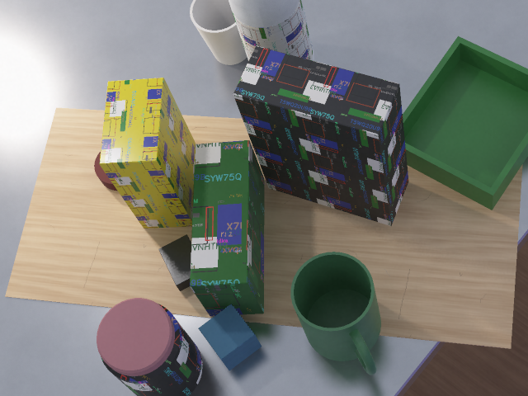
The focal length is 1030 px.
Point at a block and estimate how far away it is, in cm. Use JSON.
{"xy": [230, 337], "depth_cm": 106.4}
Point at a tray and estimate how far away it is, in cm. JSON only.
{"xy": [470, 123], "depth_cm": 116.6}
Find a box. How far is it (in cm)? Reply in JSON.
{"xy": [148, 152], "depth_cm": 103.0}
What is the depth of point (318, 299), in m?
1.107
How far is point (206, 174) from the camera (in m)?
1.088
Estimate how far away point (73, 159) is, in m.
1.237
